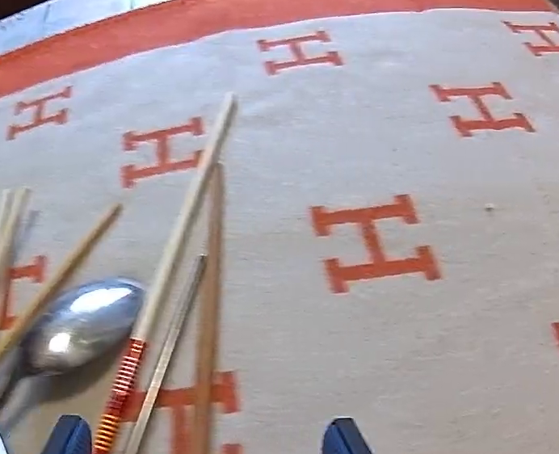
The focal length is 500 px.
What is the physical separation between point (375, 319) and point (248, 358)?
0.051 meters

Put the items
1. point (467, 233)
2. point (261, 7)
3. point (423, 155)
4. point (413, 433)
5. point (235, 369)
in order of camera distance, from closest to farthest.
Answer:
point (413, 433), point (235, 369), point (467, 233), point (423, 155), point (261, 7)

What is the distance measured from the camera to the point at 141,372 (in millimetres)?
184

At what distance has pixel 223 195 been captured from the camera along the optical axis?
23.4 cm

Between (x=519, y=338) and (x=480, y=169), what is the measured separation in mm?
87

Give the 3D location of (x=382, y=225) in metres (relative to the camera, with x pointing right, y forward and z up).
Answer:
(0.045, 0.213, 0.001)

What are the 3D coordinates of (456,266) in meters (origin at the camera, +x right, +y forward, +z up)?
(0.074, 0.197, -0.014)

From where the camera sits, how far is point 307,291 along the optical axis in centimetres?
19.8

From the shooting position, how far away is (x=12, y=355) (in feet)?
0.632

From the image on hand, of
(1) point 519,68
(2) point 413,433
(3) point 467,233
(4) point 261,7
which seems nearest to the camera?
(2) point 413,433

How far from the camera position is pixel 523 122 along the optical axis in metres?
0.244

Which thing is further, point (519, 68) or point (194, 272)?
point (519, 68)

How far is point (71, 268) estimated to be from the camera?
218mm

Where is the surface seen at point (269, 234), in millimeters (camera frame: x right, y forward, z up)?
(-4, 217, -3)

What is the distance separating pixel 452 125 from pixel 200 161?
13.2cm

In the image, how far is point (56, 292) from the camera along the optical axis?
212mm

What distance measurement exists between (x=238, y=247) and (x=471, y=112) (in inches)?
5.78

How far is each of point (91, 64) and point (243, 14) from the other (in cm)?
11.5

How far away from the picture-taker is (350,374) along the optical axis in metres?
0.175

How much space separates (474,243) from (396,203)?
0.039m

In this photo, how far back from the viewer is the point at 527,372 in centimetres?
16.6

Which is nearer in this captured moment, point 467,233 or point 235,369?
point 235,369

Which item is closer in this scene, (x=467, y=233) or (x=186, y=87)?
(x=467, y=233)
